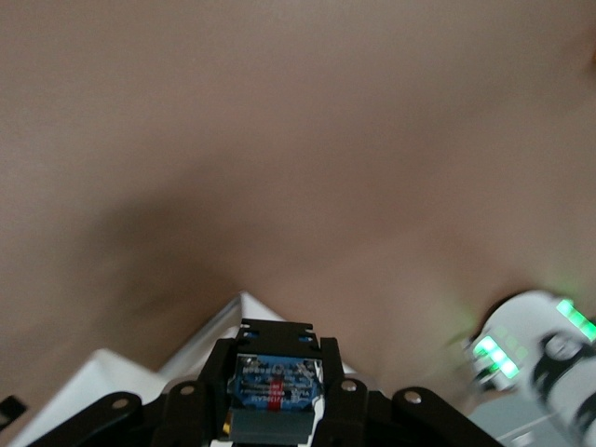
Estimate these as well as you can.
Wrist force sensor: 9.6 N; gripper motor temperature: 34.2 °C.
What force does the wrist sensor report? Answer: It reports 9.6 N.
farther from camera: the point at column 389, row 272 or the point near column 275, row 391? Format: JSON Answer: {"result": "point at column 389, row 272"}
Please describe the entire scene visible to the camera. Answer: Most of the view is taken up by a plain brownish surface marked by soft shadows. Along the bottom edge are black mechanical parts with round fasteners, surrounding a blue circuit board with a red element, and pale angular shapes lie behind them. At the lower right is a white, rounded device with dark bands and bright green lights.
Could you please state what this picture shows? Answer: The picture shows a plain brownish surface, with black mechanical parts and a blue circuit board at the bottom edge and a white device with glowing green lights at the lower right.
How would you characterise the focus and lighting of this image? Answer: The image is somewhat soft and dimly lit, with blurred shadows across the surface.
